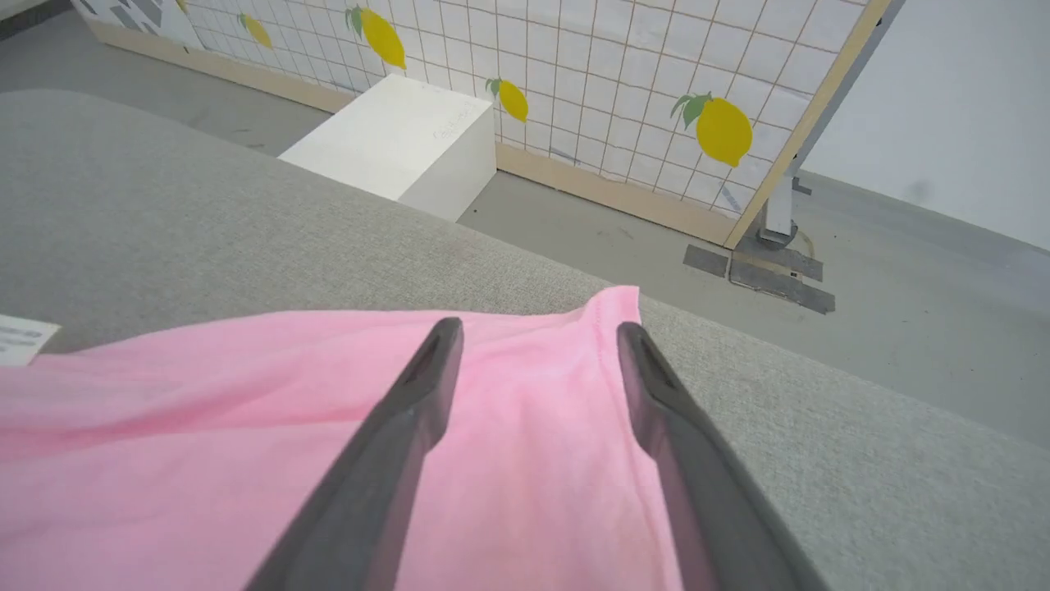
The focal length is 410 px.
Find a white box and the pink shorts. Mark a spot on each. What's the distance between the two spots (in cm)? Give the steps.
White box: pixel (401, 139), depth ~ 63.7 cm
Pink shorts: pixel (164, 426), depth ~ 15.7 cm
Offset in the image plane ~ 30.1 cm
Depth offset = 63.7 - 15.7 = 48.0 cm
Total distance = sqrt(offset in the image plane**2 + depth offset**2) = sqrt(30.1**2 + 48.0**2) = 56.7 cm
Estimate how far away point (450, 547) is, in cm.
14.2
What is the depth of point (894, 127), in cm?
60.8
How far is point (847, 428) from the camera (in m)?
0.183
